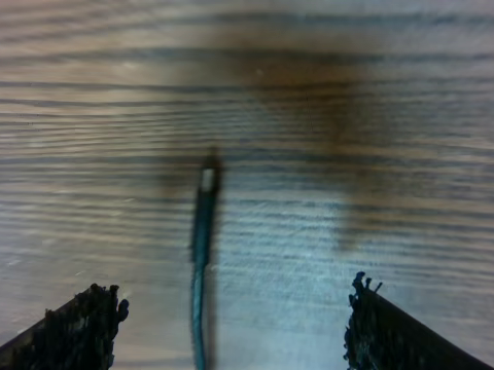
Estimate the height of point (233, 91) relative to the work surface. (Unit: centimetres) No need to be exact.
0 cm

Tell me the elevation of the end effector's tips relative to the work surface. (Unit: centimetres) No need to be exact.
3 cm

